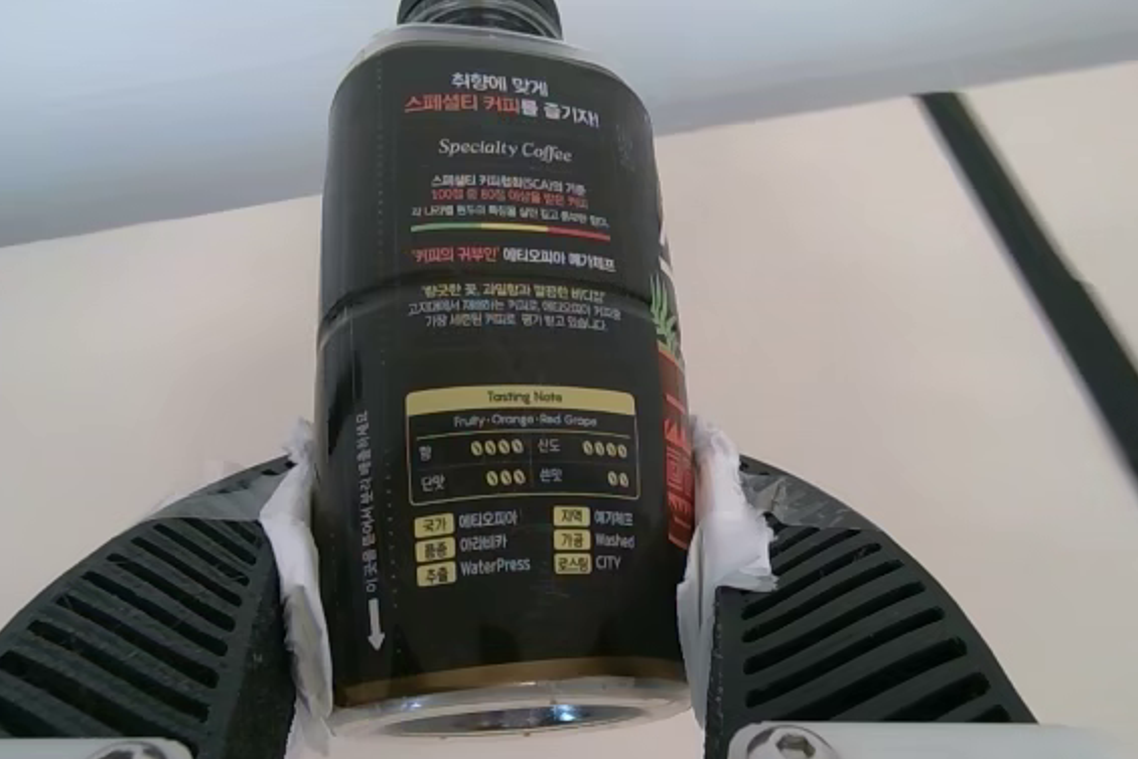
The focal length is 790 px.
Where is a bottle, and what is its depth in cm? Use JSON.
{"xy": [502, 504], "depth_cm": 9.6}
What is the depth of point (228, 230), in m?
0.331
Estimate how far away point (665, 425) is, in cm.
10.6
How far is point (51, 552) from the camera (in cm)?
26.4
